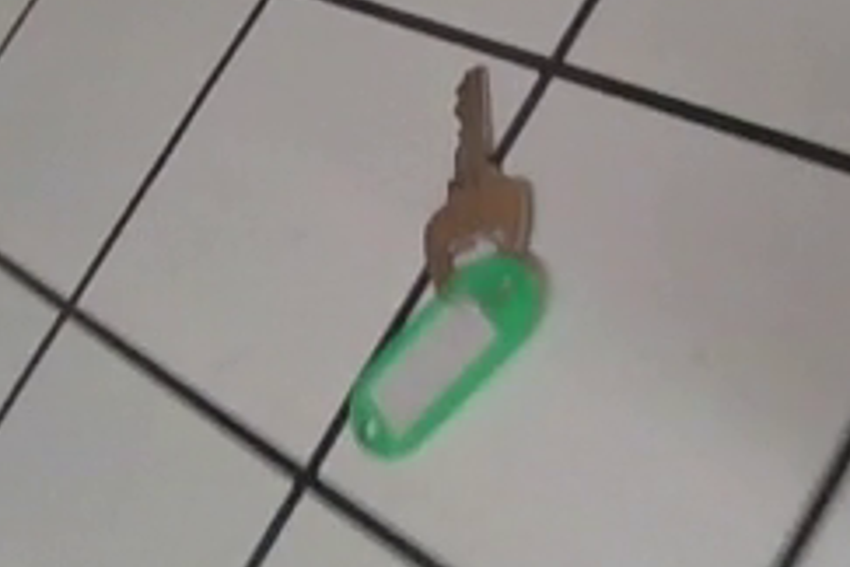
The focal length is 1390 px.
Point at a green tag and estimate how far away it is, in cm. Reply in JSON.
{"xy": [463, 337], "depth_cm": 27.5}
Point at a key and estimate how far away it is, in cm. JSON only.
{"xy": [484, 208], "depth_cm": 28.8}
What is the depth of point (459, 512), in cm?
25.9
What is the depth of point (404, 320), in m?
0.288
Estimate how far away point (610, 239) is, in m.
0.267
